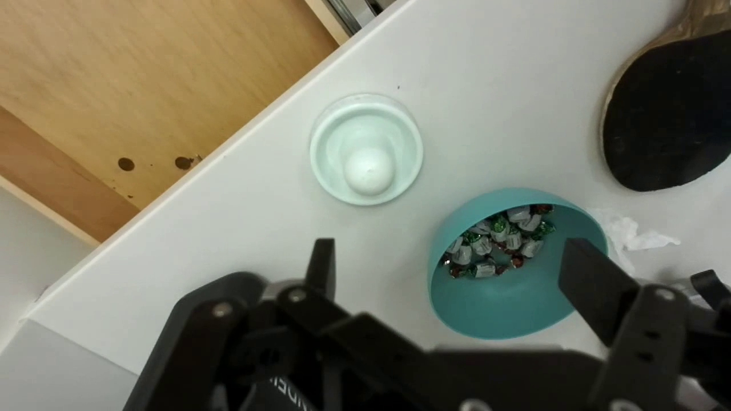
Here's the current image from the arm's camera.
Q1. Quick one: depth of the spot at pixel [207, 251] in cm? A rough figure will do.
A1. Looks like 43cm.

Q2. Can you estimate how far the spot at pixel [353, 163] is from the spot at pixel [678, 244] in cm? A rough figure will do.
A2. That's roughly 40cm.

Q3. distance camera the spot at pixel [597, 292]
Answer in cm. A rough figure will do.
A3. Roughly 13cm from the viewpoint.

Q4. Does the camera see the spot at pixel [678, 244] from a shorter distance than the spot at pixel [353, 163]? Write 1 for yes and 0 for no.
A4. 0

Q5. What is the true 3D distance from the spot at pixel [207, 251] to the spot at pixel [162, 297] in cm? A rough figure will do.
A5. About 8cm, straight-line.

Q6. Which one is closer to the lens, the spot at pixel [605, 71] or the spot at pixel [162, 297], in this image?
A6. It's the spot at pixel [605, 71].

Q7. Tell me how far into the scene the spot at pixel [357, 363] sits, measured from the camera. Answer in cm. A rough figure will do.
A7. 9cm from the camera.

